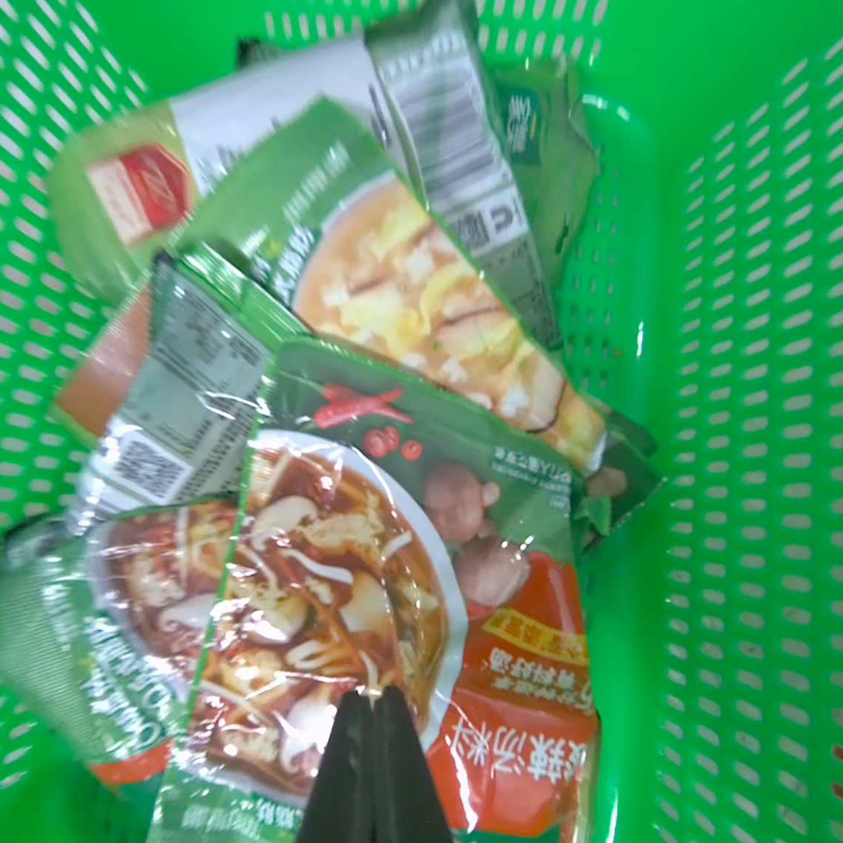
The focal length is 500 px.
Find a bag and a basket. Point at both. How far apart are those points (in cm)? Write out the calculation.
Bag: at (399, 578), depth ≈ 12.1 cm
Basket: at (822, 305), depth ≈ 12.6 cm
Gap across the image ≈ 12.6 cm
Depth gap = 12.6 − 12.1 = 0.5 cm
Total distance = √(gap across the image² + depth gap²) = √(12.6² + 0.5²) = 12.6 cm
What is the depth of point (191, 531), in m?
0.129
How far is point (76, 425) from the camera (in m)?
0.157
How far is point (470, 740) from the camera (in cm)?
12.8
